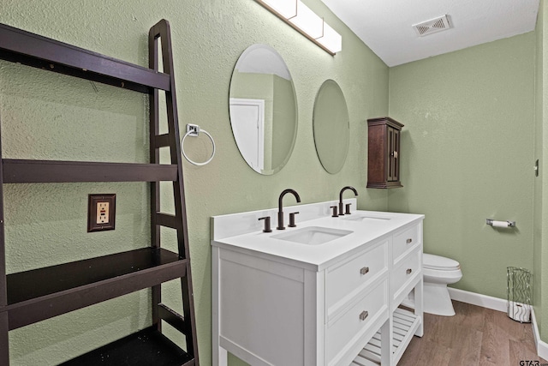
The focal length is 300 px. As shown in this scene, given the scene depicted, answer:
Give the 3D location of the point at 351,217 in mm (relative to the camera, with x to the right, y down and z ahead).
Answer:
(558, 247, 2174)

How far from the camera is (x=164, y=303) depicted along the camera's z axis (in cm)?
120

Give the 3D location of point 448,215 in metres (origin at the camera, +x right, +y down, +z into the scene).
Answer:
(1.72, 0.32, 2.98)

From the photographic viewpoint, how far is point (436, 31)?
8.36 feet

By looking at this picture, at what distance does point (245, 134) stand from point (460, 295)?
2.69 meters

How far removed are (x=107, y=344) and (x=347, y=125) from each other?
2126 millimetres

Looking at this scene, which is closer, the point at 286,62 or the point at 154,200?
the point at 154,200

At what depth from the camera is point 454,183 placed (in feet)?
9.64

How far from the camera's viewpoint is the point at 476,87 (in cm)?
281

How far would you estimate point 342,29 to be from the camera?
2406mm

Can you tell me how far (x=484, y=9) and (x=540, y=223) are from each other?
1593 millimetres

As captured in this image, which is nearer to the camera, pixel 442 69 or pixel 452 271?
pixel 452 271

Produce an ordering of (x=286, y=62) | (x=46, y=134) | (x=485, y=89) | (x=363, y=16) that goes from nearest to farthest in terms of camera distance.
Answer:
(x=46, y=134) → (x=286, y=62) → (x=363, y=16) → (x=485, y=89)

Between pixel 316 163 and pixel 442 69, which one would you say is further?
pixel 442 69

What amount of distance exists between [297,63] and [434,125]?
1857 mm

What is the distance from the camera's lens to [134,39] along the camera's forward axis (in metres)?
1.10

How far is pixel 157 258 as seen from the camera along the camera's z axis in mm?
1004

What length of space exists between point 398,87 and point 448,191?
121 cm

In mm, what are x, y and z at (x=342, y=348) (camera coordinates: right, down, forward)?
(268, 641, 1172)

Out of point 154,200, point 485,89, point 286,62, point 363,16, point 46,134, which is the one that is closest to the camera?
point 46,134

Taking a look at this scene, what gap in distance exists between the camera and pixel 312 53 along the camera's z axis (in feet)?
6.75

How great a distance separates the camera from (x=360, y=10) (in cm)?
226

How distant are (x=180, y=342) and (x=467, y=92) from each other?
3130 mm
